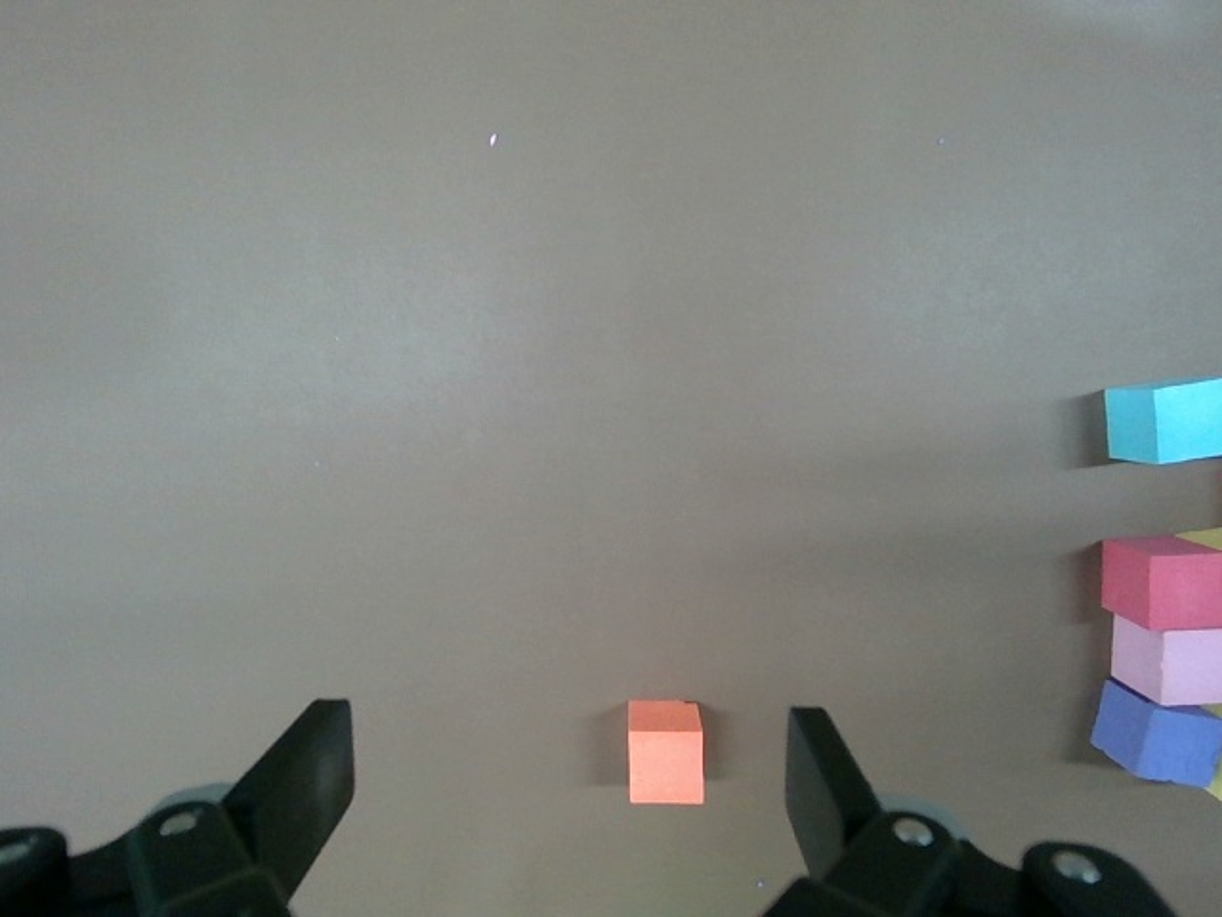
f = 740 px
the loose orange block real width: 61 mm.
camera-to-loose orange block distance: 594 mm.
